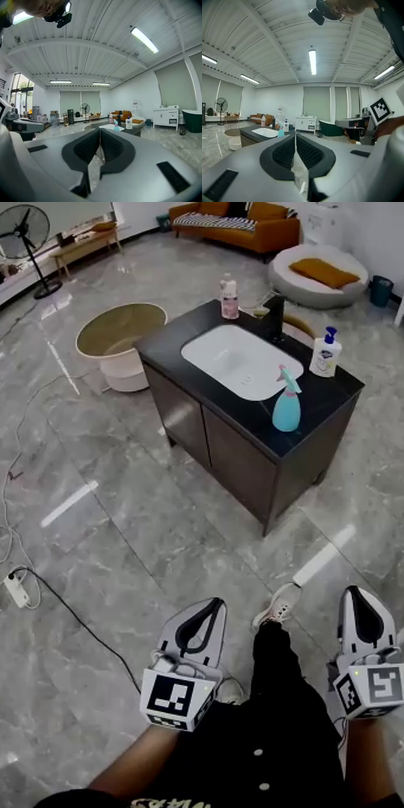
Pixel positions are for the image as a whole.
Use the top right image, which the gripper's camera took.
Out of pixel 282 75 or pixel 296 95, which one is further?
pixel 296 95

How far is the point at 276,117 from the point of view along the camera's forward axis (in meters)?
3.25

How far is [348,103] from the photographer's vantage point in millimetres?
3121

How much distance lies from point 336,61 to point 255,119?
5.16 meters

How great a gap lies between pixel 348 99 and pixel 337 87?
926 mm

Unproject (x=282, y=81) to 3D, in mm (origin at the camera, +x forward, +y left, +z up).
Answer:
(3630, 1284, 1222)

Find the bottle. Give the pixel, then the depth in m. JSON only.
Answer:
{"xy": [281, 132], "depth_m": 0.602}

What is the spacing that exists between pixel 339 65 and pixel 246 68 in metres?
3.87

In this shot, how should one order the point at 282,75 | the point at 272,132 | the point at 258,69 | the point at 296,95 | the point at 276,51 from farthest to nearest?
the point at 296,95 > the point at 282,75 > the point at 258,69 > the point at 276,51 > the point at 272,132

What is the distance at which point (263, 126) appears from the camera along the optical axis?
3.220ft

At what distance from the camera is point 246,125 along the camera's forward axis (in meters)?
2.52

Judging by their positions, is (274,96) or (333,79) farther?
(274,96)

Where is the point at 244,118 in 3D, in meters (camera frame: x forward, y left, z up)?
(3.130, 4.155, -1.301)

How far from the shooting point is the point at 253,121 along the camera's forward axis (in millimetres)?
3149

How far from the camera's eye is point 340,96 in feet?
10.81

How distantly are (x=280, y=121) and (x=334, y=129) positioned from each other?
9.136 ft

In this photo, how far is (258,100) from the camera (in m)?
3.93

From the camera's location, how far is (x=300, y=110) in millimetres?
3421
